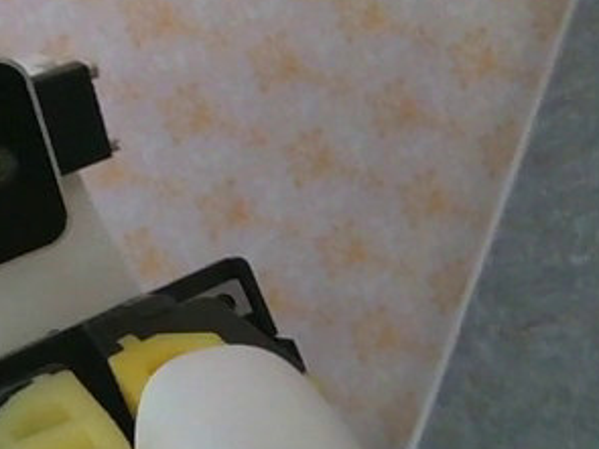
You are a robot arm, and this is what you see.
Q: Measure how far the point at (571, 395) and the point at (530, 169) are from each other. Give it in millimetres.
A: 206 millimetres
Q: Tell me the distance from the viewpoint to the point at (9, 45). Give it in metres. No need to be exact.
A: 0.66 metres
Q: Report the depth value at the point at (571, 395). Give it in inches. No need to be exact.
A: 23 inches
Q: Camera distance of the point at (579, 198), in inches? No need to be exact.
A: 25 inches
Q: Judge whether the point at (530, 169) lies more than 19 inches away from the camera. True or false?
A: true
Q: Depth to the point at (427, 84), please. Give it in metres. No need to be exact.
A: 0.78 metres
